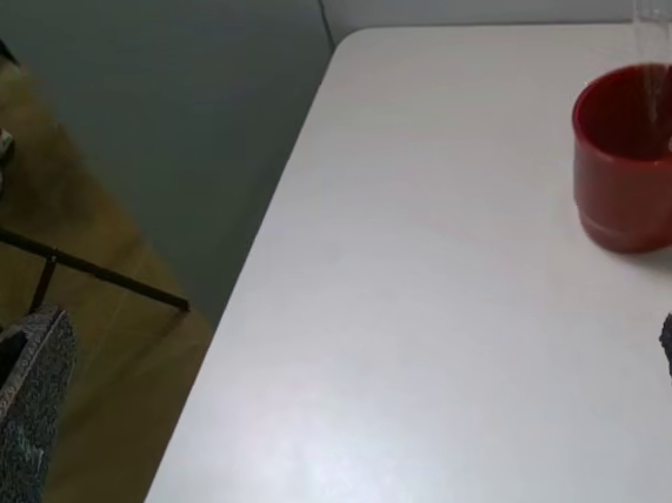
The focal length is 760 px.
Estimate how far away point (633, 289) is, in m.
0.477
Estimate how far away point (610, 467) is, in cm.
42.5
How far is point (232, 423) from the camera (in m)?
0.506
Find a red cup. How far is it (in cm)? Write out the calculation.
Pixel: (637, 182)
Endpoints: (643, 64), (650, 250)
Apparent size = sqrt((650 - 643)^2 + (250 - 64)^2) = 186 px
Real size: about 11.0 cm
Depth = focal length * real size / apparent size = 760 * 11.0 / 186 = 44.9 cm
